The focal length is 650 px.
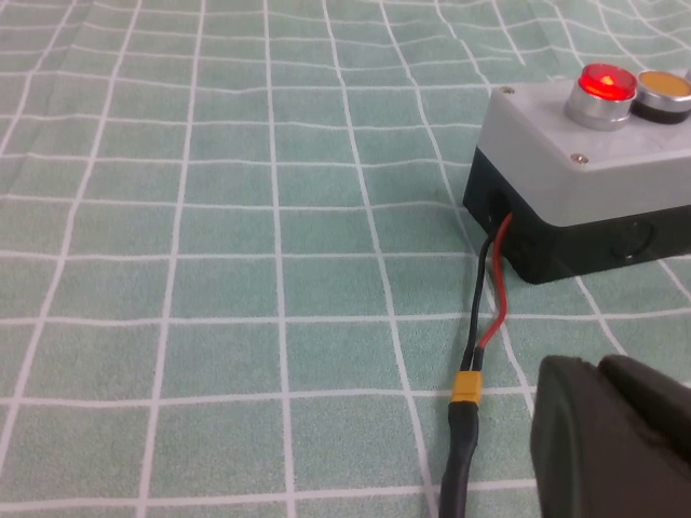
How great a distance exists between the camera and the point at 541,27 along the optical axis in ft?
1.864

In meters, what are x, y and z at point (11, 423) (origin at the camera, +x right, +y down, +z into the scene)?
(-0.128, 0.060, 0.251)

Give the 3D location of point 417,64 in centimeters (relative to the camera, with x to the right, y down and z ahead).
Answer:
(5.3, -15.4, 50.4)

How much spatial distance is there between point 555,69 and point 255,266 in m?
0.312

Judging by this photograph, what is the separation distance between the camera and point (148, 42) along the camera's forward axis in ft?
1.669

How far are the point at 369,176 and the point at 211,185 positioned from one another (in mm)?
92

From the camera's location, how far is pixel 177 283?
1.025 ft

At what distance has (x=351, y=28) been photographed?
0.550 meters

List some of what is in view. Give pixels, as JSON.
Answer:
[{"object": "cable", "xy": [483, 325]}]

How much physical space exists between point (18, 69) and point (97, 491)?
358 millimetres

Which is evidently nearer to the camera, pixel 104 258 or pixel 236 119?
pixel 104 258

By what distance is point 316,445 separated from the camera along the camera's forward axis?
0.249m

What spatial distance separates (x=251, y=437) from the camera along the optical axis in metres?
0.251

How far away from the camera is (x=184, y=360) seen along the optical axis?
277mm

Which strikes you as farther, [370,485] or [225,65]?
[225,65]

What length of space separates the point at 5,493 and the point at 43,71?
0.333 metres

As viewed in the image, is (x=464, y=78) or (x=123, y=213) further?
(x=464, y=78)

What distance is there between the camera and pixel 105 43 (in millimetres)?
505
